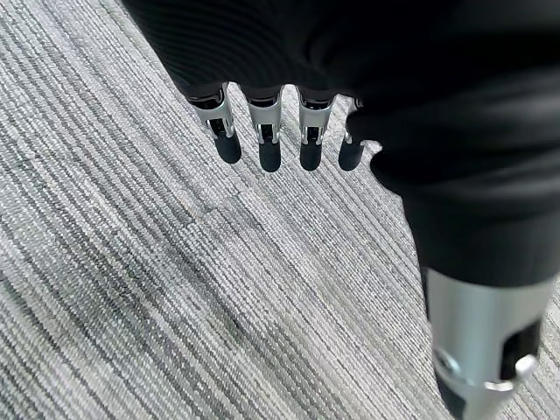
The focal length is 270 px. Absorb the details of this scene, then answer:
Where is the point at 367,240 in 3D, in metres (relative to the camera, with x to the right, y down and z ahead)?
(0.094, 0.017, 0.317)

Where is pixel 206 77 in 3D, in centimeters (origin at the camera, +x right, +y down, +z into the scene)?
(-2.5, -4.6, 8.6)

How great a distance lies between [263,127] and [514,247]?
13.4 centimetres

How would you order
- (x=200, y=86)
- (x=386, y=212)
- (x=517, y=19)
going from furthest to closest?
(x=386, y=212), (x=200, y=86), (x=517, y=19)

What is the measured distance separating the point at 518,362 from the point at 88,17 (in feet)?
1.500

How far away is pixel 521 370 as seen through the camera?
0.064 meters

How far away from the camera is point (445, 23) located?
44mm

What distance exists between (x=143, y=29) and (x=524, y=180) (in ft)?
0.318

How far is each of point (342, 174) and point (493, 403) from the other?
0.290 meters

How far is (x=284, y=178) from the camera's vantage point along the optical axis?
317mm

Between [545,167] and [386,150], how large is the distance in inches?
1.09

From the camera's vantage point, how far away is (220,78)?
0.085m

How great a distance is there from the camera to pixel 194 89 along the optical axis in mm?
109

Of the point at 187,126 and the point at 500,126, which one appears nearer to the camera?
the point at 500,126

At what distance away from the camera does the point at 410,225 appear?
2.63 inches

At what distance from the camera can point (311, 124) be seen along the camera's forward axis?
15.7 centimetres

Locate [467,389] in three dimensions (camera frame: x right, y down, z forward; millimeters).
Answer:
(46, 42, 69)

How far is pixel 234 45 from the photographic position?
0.070 metres

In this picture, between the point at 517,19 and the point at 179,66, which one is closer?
the point at 517,19

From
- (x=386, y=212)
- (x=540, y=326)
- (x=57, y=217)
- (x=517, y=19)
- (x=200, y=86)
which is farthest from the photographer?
(x=386, y=212)

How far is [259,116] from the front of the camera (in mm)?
150

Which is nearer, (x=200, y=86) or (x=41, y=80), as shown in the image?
(x=200, y=86)

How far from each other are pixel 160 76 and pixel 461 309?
0.357m
